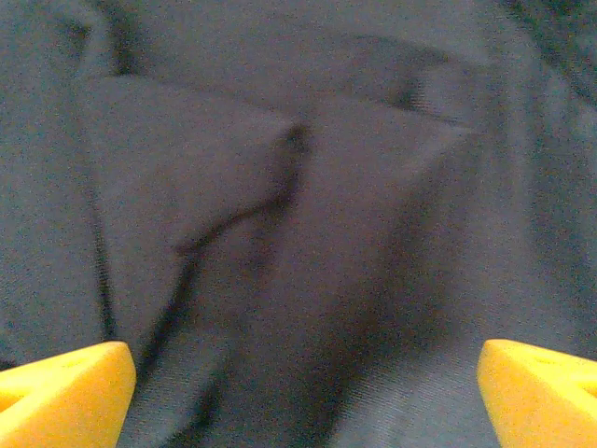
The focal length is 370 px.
Distance of the point at (76, 345) from the lens (mm)? Answer in JSON.
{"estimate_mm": 145}
How far into the scene is the point at (499, 348), counting from the camera (mm)? Answer in JSON.
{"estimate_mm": 84}
Give me the range from the camera to the point at (527, 365). I need it in mm. Answer in JSON.
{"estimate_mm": 75}
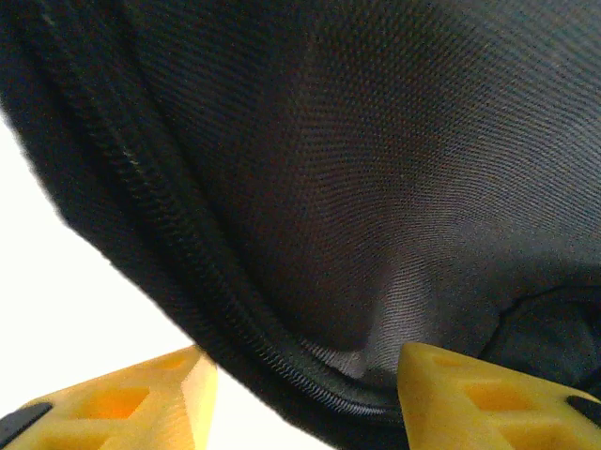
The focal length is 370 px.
Distance of the point at (238, 413) from the lens (mm)? Answer in JSON.
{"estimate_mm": 218}
How far into the scene is the point at (0, 309), counting from the camera (mm)? Answer in JSON.
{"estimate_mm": 152}
Give me the range from the camera to the point at (529, 386). I need it in mm. Answer in JSON.
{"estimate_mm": 68}
